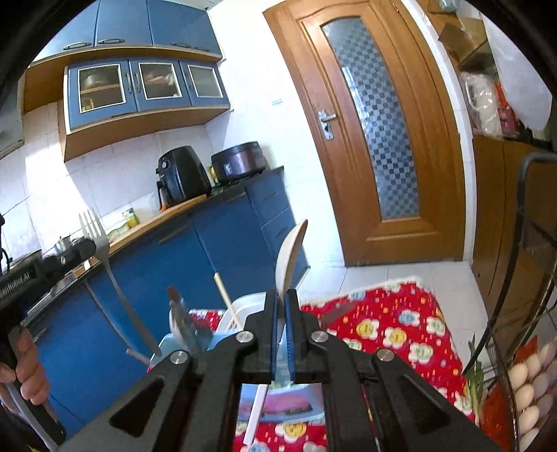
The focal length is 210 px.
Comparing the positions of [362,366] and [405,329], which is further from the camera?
[405,329]

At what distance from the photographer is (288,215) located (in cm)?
144.0

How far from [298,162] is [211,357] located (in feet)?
4.461

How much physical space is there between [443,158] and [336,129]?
642mm

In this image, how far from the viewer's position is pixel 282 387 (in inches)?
6.89

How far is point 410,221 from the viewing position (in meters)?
1.119

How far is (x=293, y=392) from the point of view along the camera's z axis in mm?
175

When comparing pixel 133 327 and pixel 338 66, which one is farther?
pixel 338 66

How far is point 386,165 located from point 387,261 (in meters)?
0.629

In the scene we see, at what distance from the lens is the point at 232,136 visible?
1405 mm

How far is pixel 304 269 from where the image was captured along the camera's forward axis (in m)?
1.584

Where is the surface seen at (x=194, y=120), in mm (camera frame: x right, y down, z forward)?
(-597, -849, 1241)

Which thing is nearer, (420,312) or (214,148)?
(420,312)

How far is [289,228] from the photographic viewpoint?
1.440 meters

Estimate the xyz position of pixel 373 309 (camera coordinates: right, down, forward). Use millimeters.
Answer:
(168, 122, 343)

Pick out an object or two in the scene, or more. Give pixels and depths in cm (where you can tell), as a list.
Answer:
- white spoon (290,257): 12.2 cm
- red flowered cloth (393,323): 29.9 cm
- pale plastic utensil holder (240,312)
- wire rack (522,278)
- wooden stick (226,296)

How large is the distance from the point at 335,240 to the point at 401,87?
1.099 meters

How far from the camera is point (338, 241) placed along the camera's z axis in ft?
4.747
